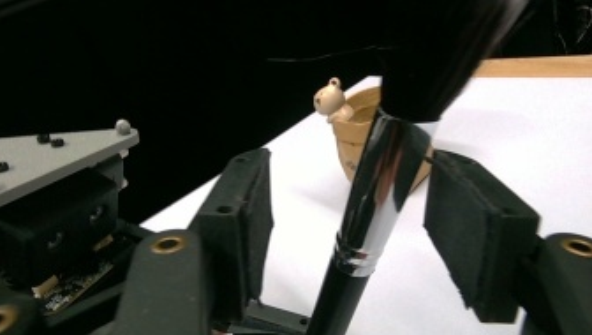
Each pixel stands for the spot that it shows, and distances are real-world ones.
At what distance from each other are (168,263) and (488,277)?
0.06 meters

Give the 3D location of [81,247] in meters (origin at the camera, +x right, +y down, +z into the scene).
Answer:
(-0.089, 0.034, 0.165)

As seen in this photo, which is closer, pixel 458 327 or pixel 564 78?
pixel 458 327

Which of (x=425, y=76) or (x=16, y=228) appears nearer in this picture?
(x=425, y=76)

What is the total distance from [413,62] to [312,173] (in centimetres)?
36.0

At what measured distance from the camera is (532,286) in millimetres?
63

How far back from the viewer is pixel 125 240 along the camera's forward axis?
0.18 meters

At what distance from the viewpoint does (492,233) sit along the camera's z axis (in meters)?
0.07

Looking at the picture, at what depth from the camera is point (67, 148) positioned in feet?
0.50

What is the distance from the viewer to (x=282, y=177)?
1.467 ft

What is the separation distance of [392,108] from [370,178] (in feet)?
0.06

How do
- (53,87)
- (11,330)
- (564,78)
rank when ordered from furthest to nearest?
(53,87)
(564,78)
(11,330)

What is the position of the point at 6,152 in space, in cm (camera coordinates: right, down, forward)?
(-11.0, -0.6, 15.1)

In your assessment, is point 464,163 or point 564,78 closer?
point 464,163

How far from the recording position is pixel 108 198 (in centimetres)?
16.4

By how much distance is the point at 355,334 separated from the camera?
22.8 centimetres

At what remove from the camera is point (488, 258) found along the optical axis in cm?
6.8

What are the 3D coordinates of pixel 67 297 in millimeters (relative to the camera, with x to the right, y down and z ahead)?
(-88, 50, 152)

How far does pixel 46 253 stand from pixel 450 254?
0.14 m

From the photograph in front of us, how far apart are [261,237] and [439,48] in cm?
5.4

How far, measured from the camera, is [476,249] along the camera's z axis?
0.07 m

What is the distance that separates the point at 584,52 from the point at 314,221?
1762 millimetres

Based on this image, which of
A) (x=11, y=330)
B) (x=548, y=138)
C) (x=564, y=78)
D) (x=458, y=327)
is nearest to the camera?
(x=11, y=330)
